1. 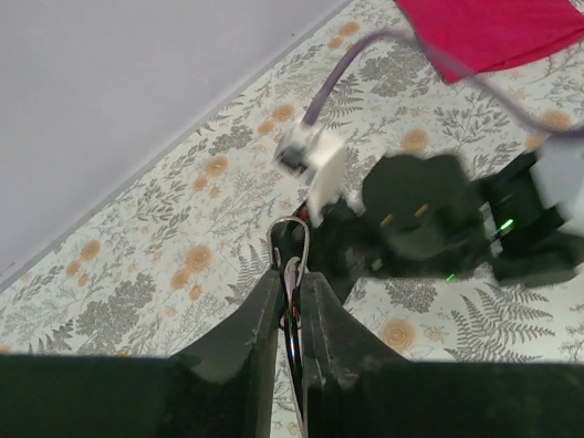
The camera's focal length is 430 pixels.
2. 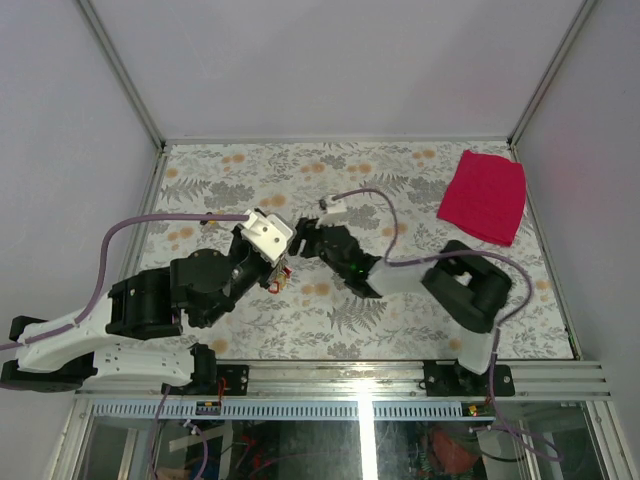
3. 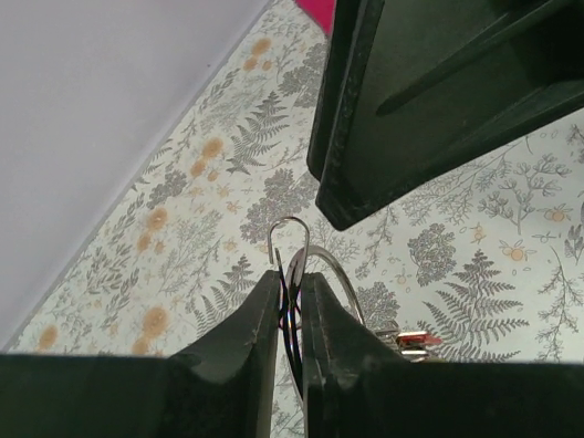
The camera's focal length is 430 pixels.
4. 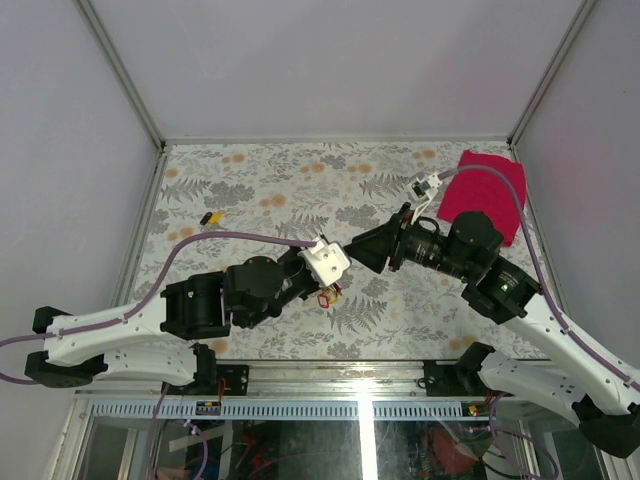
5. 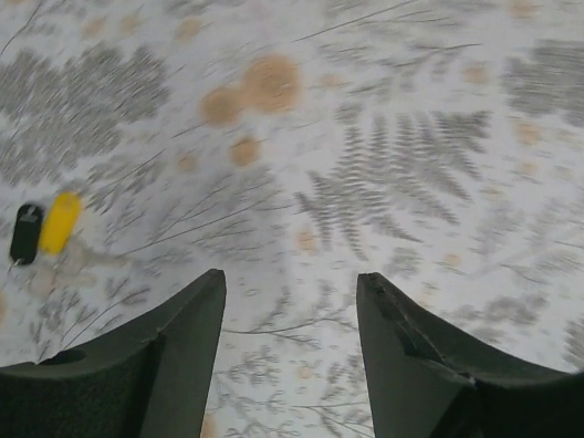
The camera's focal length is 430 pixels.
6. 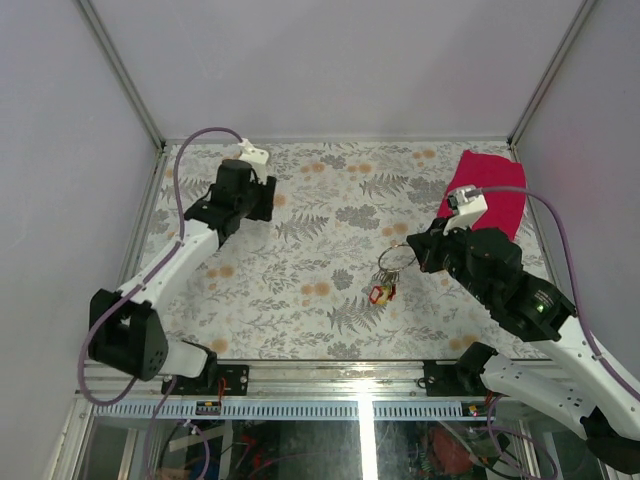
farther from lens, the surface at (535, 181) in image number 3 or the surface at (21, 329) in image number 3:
the surface at (21, 329) in image number 3
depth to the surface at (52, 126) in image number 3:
66.4 centimeters
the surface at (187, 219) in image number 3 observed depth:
66.9 centimeters
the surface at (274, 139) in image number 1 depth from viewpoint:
72.2 centimeters
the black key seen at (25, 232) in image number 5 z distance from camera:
32.4 centimeters
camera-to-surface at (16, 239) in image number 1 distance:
75.1 centimeters
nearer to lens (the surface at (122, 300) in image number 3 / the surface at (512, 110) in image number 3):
the surface at (512, 110) in image number 3
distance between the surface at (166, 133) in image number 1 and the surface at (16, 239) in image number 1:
32.1 centimeters
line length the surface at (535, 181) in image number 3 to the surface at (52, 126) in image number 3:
67.3 centimeters
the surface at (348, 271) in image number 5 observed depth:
31.6 centimeters
